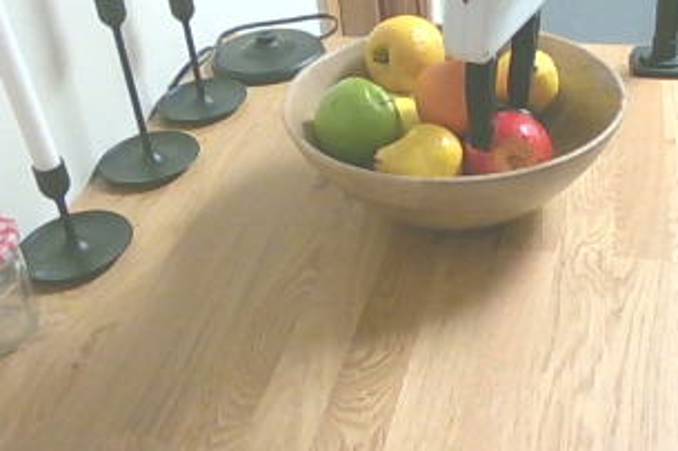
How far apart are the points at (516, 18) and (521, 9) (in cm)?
1.1
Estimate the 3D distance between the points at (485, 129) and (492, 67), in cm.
6.4
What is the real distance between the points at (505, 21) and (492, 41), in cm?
2.9
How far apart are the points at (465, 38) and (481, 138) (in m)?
0.122
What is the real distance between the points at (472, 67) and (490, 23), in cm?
6.6
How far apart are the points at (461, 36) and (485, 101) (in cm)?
8.5
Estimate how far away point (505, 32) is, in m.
0.678
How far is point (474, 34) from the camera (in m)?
0.639
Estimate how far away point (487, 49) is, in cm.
64.9
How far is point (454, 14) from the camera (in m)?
0.641
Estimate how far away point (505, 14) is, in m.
0.670
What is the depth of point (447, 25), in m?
0.646
